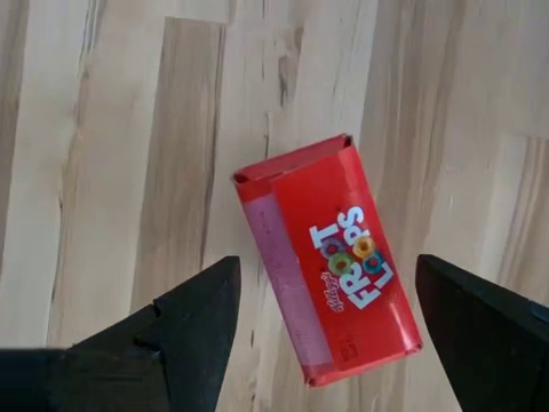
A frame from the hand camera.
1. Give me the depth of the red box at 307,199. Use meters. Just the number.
0.110
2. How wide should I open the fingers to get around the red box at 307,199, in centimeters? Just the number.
3.7
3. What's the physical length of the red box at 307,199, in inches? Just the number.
2.8
